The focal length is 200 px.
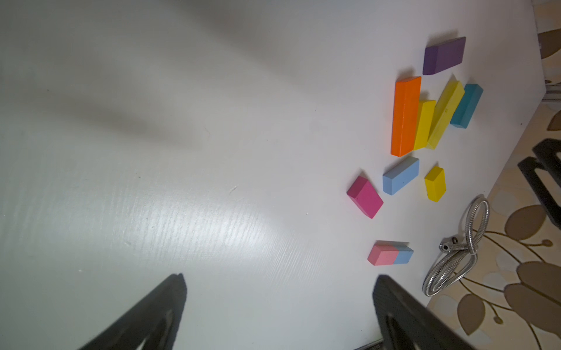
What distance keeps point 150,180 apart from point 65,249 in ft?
0.23

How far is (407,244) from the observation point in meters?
0.39

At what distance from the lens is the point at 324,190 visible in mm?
235

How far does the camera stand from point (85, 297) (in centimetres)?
15.0

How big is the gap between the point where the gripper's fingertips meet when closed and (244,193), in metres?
0.10

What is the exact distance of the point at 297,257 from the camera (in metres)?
0.25

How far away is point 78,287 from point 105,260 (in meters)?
0.03

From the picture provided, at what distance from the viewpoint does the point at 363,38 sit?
193mm

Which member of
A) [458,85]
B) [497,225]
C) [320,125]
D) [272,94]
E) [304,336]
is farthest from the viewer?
[497,225]

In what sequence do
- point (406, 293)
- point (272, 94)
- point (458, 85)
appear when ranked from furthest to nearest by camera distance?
point (458, 85), point (272, 94), point (406, 293)

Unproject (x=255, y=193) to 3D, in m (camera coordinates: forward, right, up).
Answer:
(0.191, -0.024, -0.018)

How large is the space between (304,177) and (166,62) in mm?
151

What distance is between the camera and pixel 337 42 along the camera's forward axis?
18.2cm

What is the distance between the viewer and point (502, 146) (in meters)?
0.47

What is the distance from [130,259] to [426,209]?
46.8 cm

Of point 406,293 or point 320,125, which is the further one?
point 320,125

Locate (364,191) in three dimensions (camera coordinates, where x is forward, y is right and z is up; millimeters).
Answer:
(250, 108, -20)

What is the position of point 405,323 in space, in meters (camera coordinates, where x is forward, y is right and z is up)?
(0.072, 0.046, -0.052)

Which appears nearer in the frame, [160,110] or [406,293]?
[406,293]

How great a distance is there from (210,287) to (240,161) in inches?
5.04

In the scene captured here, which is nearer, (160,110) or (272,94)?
(160,110)

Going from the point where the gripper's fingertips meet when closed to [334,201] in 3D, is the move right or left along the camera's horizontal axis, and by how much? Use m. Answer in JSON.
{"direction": "right", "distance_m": 0.069}

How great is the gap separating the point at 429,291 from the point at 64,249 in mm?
722

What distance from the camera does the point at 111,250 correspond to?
14.8 cm

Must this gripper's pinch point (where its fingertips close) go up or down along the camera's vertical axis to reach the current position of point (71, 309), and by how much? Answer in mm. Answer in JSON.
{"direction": "down", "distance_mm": 46}

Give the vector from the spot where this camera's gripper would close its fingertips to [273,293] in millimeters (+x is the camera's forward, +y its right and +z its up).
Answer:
(155, -9, -93)

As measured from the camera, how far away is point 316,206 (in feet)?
0.78
